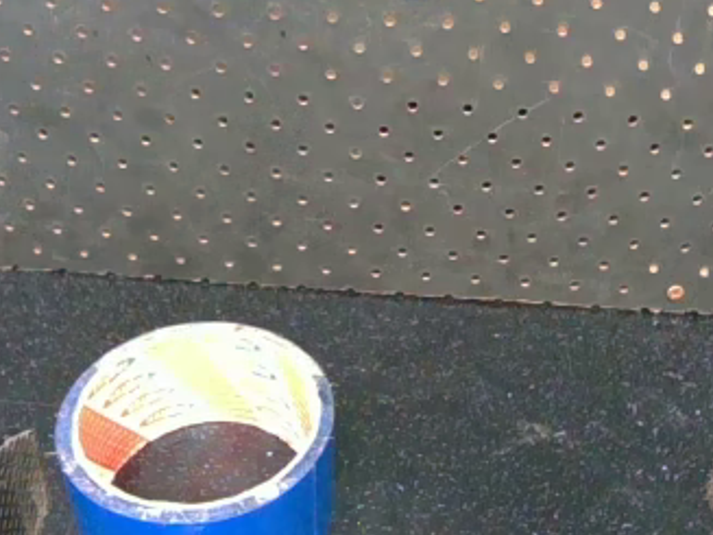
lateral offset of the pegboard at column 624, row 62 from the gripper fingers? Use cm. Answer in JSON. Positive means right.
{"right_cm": 10.6}

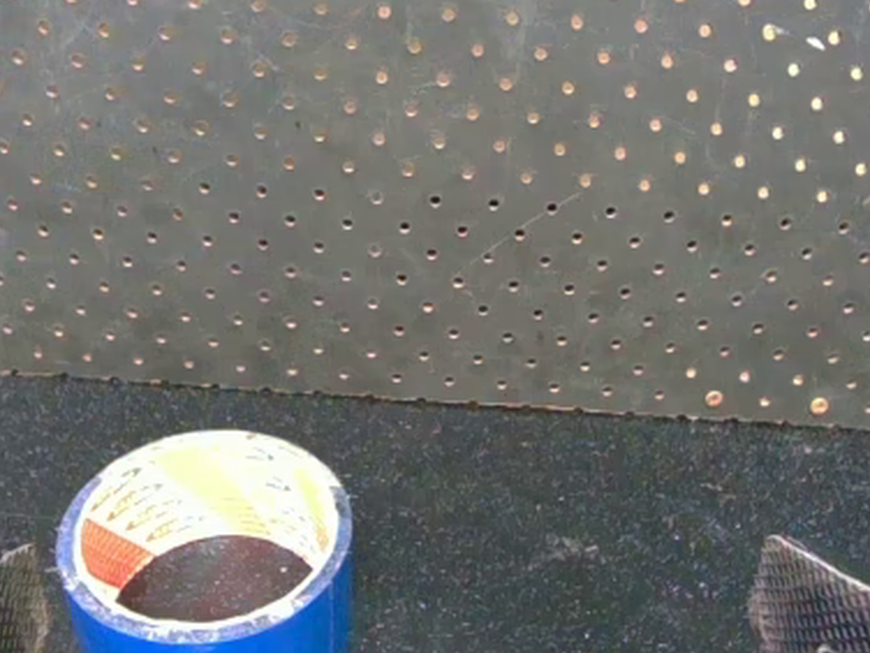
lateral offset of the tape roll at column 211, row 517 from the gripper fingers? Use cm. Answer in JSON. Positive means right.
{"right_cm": -7.7}

